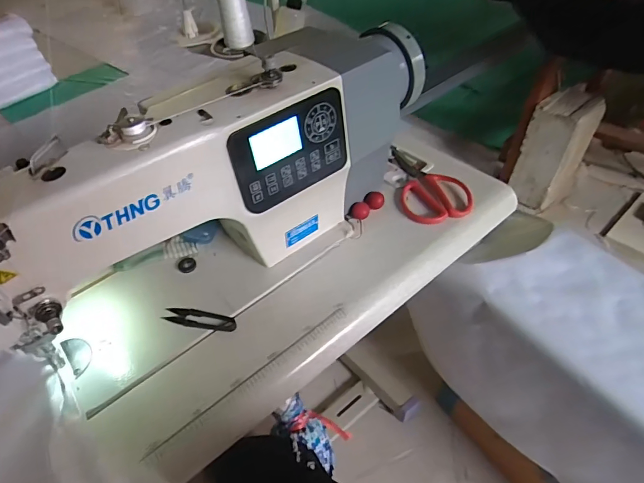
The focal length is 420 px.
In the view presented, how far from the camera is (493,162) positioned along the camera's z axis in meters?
1.83

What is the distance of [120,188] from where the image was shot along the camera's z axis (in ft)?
1.22

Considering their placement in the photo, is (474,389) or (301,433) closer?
(301,433)

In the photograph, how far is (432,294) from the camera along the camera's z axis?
0.92 metres

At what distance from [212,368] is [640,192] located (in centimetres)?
173.4

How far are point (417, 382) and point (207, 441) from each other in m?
0.85

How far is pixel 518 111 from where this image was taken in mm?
1567

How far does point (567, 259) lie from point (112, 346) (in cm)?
78.6

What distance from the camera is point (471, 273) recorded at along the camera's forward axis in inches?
31.70

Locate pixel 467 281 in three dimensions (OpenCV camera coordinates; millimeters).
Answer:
(271, 76, 818)

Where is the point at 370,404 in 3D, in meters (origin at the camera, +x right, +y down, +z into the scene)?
(0.131, 0.448, 1.177)

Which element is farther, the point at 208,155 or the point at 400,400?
the point at 400,400

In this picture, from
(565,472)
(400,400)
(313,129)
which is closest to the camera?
(313,129)

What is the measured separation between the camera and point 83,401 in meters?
0.45

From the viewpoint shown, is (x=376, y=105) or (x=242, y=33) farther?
(x=242, y=33)

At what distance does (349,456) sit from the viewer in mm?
1081

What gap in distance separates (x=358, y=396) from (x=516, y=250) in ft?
1.88

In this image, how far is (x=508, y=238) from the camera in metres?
1.00

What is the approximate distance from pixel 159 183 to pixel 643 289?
0.80 m

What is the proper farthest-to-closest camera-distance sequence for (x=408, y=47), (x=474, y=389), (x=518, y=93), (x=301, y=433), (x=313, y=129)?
1. (x=518, y=93)
2. (x=474, y=389)
3. (x=301, y=433)
4. (x=408, y=47)
5. (x=313, y=129)

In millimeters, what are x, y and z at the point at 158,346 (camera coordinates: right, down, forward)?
(-197, 126, 496)

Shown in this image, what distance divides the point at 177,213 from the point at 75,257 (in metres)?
0.10

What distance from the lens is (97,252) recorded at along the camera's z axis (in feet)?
1.28
